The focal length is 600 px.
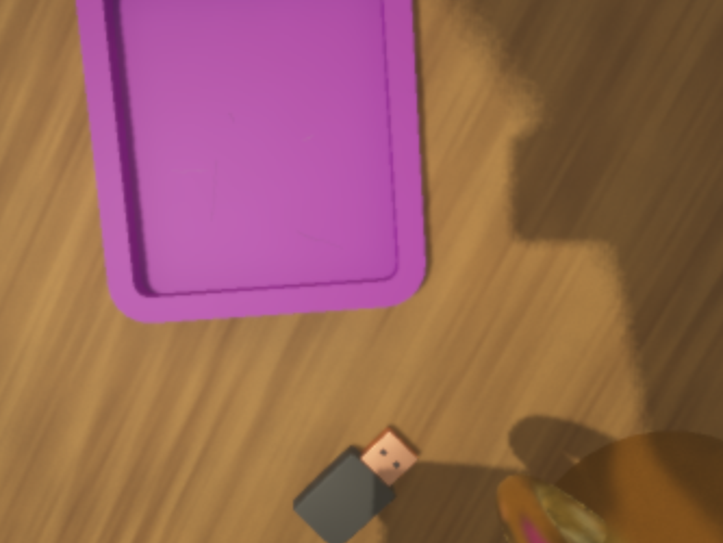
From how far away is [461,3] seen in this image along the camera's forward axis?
0.17 meters

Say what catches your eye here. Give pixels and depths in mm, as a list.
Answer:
- tray (255, 124): 168 mm
- plug (354, 487): 176 mm

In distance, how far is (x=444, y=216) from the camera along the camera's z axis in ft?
0.58

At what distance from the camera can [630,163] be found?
0.18 metres

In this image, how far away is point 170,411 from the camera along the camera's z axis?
178 millimetres

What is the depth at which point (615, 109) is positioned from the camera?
0.18m
